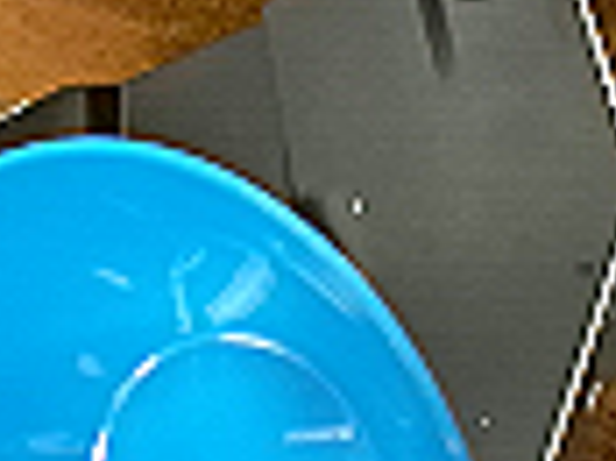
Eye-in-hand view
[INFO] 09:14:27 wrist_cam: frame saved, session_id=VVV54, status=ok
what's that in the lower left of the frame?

It's a shiny blue round dish, like a bowl or plate, partly cut off by the frame.

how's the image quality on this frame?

It's low-res and blurry, with jagged, over-sharpened edges.

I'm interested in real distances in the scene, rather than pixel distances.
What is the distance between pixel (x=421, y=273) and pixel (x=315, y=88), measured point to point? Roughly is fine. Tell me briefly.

About 17 centimeters, straight-line.

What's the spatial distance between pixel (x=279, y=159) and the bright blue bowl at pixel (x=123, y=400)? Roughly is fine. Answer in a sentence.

The distance is about 35 centimeters.

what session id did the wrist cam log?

The logged session id is VVV54.

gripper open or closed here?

Can't tell from this view.

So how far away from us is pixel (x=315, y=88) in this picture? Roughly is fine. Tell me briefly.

Close to 50 centimeters.

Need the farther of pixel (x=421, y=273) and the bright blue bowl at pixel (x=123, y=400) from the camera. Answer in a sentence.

Pixel (x=421, y=273) is further away.

